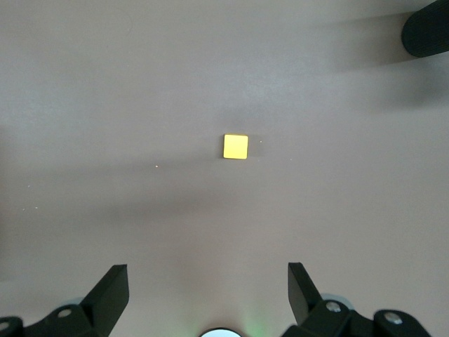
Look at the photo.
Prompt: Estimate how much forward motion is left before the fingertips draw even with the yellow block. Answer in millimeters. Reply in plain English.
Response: 424 mm more.

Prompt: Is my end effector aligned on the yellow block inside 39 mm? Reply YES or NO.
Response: NO

